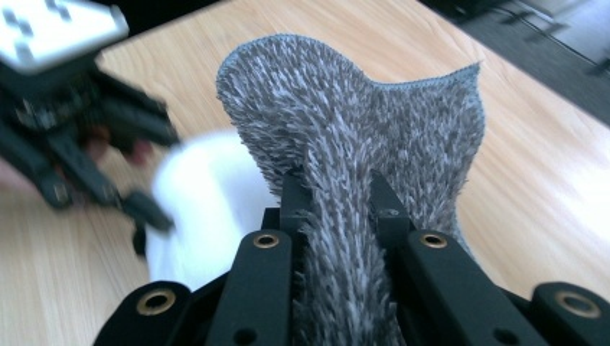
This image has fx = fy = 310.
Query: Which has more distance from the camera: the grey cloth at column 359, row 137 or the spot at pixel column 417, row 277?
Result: grey cloth at column 359, row 137
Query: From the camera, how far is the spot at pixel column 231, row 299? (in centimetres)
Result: 5.4
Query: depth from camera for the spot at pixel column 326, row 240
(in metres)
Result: 0.077
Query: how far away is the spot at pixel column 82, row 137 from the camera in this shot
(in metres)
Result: 0.216
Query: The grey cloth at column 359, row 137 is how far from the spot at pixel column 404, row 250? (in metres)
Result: 0.036
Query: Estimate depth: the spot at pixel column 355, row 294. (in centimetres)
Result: 7.1
